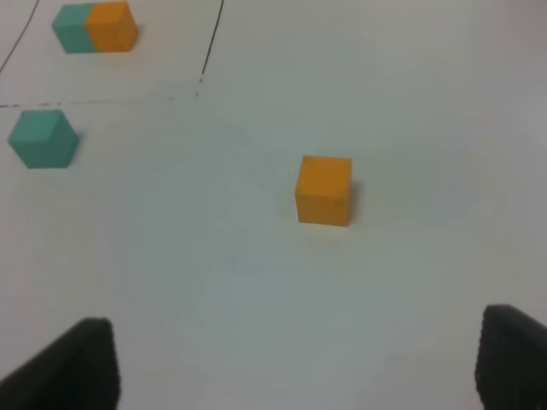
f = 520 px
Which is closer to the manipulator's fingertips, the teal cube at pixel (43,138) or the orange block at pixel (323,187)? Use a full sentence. Considering the teal cube at pixel (43,138) and the orange block at pixel (323,187), the one nearest the gripper tips turns out to be the orange block.
